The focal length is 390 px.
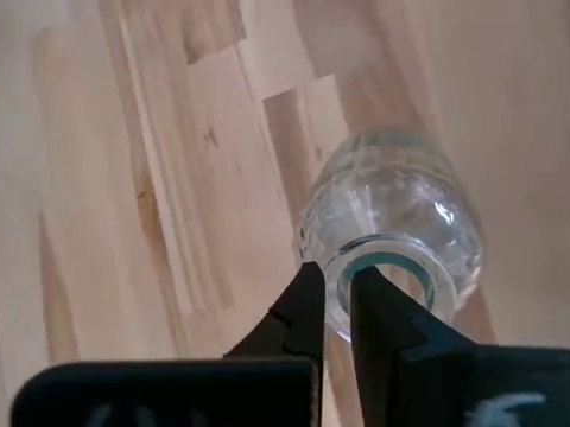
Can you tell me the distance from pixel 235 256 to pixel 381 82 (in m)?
0.129

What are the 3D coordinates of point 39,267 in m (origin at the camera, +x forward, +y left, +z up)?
(0.294, 0.184, -0.041)

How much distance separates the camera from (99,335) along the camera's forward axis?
27.2 centimetres

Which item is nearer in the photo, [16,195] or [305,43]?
[305,43]

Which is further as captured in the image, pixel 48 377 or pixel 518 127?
pixel 518 127

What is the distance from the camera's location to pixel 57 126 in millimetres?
288

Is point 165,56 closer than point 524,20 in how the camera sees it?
No

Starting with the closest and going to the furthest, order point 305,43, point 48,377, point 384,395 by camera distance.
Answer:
1. point 48,377
2. point 384,395
3. point 305,43

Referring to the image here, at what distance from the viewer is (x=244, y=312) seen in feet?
0.757

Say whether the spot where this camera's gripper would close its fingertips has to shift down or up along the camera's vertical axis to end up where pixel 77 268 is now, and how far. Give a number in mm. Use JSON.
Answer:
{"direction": "down", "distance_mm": 21}

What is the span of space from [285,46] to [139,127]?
0.366 feet

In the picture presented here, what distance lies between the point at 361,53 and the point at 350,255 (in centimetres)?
14.1

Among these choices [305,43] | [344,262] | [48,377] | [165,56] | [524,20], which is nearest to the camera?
[48,377]

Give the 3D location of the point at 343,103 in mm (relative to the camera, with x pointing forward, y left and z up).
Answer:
(209, -32, 60)

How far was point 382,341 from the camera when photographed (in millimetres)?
65

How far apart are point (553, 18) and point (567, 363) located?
0.199m

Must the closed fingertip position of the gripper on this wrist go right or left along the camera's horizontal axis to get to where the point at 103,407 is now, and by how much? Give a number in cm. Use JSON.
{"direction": "left", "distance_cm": 3.1}

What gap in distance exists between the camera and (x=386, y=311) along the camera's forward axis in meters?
0.073

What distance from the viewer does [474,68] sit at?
184 mm

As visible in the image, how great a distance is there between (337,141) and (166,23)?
142 mm

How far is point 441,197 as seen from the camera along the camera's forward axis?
0.366ft

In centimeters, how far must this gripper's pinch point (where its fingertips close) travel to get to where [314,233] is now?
1.8

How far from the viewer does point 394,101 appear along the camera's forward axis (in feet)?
0.651

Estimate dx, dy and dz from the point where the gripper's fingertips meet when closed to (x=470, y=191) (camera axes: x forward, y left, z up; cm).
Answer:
(7.7, -7.7, 2.9)

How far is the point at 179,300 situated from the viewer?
248mm

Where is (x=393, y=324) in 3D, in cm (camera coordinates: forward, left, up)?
(6.8, -1.9, -2.0)

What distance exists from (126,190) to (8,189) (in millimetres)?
118
